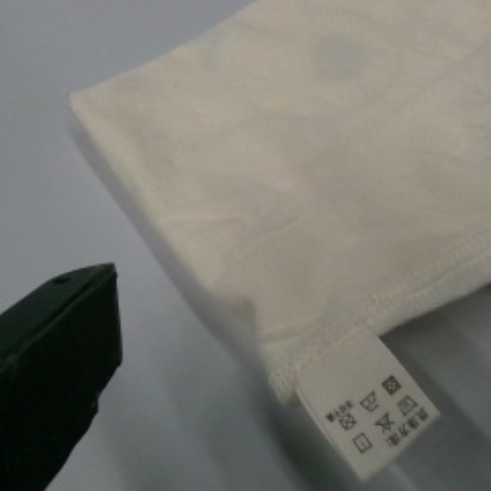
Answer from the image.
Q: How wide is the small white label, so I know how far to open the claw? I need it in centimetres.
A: Maybe 1.9 centimetres.
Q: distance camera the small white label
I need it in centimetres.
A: Roughly 8.3 centimetres.
